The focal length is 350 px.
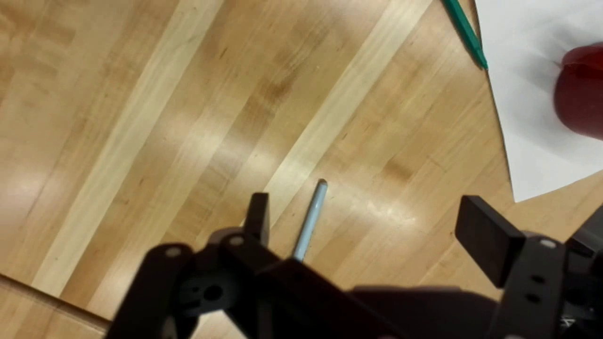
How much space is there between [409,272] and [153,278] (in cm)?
29.9

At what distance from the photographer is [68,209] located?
0.300 metres

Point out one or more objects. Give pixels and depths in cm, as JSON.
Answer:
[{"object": "teal pen", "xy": [466, 35], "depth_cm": 27.9}]

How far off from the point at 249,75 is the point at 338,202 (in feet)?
0.448

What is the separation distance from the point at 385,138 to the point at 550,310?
0.761ft

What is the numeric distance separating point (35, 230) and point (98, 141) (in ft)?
0.338

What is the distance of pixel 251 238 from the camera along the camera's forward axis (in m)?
0.117

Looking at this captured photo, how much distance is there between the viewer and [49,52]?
0.260 metres

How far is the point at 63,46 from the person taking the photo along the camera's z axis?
26.0 centimetres

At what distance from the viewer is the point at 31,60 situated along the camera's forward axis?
0.261 m

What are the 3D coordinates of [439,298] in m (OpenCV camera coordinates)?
(0.037, 0.034, 0.092)

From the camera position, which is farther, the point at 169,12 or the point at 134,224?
the point at 134,224

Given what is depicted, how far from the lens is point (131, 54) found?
0.266 meters

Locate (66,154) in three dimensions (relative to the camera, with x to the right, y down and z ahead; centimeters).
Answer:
(-19.4, -1.3, 28.5)

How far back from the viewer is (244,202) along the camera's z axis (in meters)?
0.312

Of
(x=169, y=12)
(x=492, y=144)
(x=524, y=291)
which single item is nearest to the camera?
(x=524, y=291)

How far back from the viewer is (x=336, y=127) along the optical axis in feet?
0.975

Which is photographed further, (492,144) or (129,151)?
(492,144)
